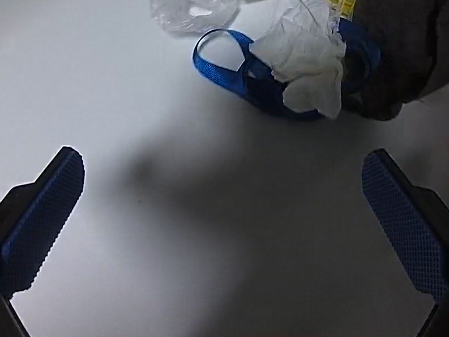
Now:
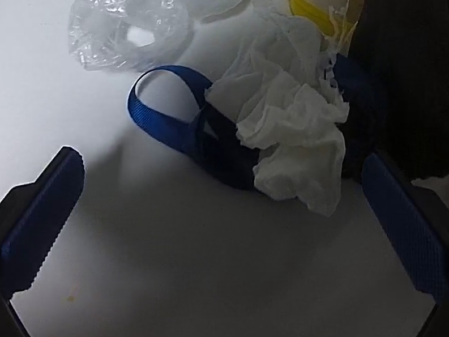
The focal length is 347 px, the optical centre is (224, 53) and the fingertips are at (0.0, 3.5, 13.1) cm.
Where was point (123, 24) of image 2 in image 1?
[188, 1]
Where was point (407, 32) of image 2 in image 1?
[389, 0]
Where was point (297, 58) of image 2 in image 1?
[315, 22]
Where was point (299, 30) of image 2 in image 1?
[316, 4]
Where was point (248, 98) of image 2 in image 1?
[279, 49]
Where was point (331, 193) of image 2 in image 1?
[335, 102]
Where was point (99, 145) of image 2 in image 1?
[168, 91]
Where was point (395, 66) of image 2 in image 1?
[382, 26]
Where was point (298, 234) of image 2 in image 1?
[319, 151]
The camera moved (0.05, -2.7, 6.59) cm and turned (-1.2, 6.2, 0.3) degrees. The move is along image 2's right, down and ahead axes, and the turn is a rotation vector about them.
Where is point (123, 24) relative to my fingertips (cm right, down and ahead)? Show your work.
Same point in image 1: (188, 1)
Lens distortion: small
Without the rotation = (188, 1) rotated by (1.2, -6.2, -0.3) degrees = (149, -7)
Disparity in y = -7 − 24 = -31 px
Pixels from centre = -7 − 53 = -60 px
Depth = (focal length × move down − pixels from centre × move ahead) ÷ disparity = (347 × (-2.7) − (-60) × 6.59) ÷ (-31) = (-936.9 − (-395.4)) ÷ (-31) = -541.5 ÷ (-31) = 17.5 cm
Right of the camera ≈ -5.3 cm
Down from the camera ≈ -1.5 cm
Offset = (right, down, depth) − fingertips = (-5.3, -1.5, 17.5) − (0.0, 3.5, 13.1) = (-5.3, -5.0, 4.4) cm
Between the fingers? no
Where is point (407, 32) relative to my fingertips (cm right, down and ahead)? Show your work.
Same point in image 1: (389, 0)
Lens distortion: large, but it mostly cancels out here
Without the rotation = (389, 0) rotated by (1.2, -6.2, -0.3) degrees = (345, -6)
Disparity in x = 345 − 407 = -62 px
Pixels from centre = 345 − 224 = 121 px
Depth = (focal length × move right − pixels from centre × move ahead) ÷ disparity = (347 × 0.05 − 121 × 6.59) ÷ (-62) = (17.35 − 797.39) ÷ (-62) = -780.04 ÷ (-62) = 12.6 cm
Right of the camera ≈ 7.4 cm
Down from the camera ≈ -0.9 cm
Offset = (right, down, depth) − fingertips = (7.4, -0.9, 12.6) − (0.0, 3.5, 13.1) = (7.4, -4.4, -0.5) cm
Between the fingers? no
